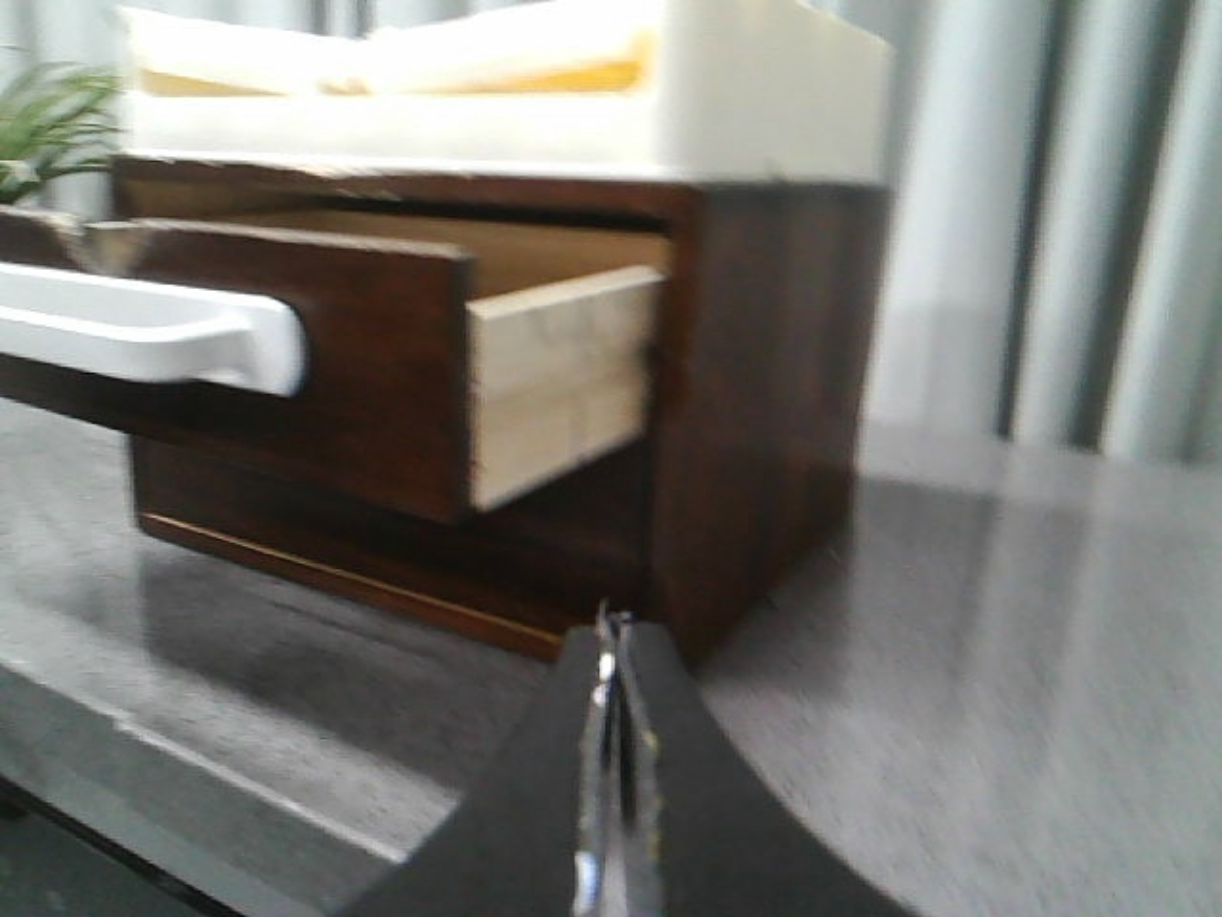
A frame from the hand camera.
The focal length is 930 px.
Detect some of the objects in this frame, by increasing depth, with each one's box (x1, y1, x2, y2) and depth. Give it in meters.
1. dark wooden drawer cabinet: [0, 157, 886, 655], 0.286 m
2. white curtain: [0, 0, 1222, 462], 0.759 m

